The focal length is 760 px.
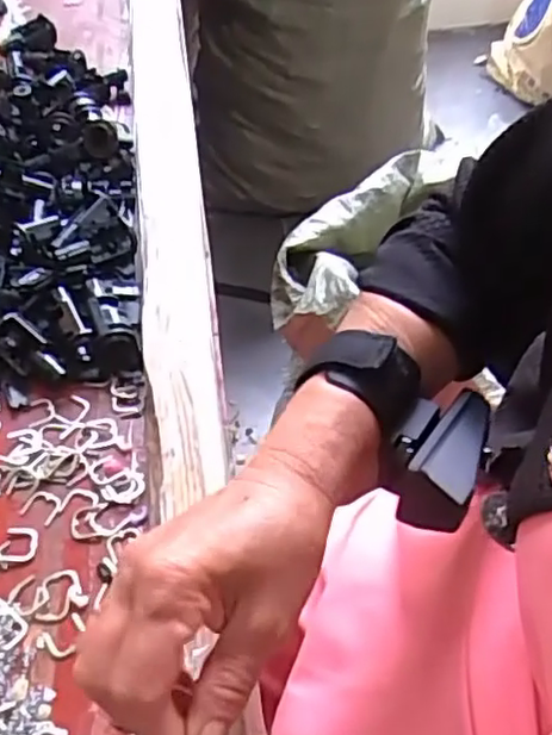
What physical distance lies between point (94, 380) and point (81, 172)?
0.590 ft

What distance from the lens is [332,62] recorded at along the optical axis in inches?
45.18

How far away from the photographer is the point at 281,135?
1292 millimetres

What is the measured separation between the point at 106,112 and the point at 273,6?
59.2cm

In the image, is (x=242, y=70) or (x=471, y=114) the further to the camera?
(x=471, y=114)

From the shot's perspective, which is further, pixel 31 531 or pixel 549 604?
pixel 31 531

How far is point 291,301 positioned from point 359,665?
1.290ft

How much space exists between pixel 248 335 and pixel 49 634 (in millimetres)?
1020

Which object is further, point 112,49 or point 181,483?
point 112,49

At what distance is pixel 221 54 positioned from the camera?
1.20 m

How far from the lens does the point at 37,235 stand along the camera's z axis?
505mm

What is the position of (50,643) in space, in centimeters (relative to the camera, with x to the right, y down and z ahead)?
(-11.1, 13.5, 36.9)

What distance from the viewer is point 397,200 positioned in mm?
787

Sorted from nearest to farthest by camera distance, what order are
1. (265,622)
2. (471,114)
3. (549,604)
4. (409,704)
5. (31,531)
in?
1. (549,604)
2. (265,622)
3. (409,704)
4. (31,531)
5. (471,114)

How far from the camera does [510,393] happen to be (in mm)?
547

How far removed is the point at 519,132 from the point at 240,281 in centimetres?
107.3

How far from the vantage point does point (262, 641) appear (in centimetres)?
26.8

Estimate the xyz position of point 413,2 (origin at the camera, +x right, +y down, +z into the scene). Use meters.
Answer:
(0.199, -0.534, 1.131)

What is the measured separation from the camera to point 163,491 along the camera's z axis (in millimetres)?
406

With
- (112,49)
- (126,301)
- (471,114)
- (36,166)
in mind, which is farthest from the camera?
(471,114)

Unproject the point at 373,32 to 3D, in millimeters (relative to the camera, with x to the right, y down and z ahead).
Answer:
(142, -494, 1137)

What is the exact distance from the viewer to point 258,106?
1.26 m

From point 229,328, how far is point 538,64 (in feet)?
2.75
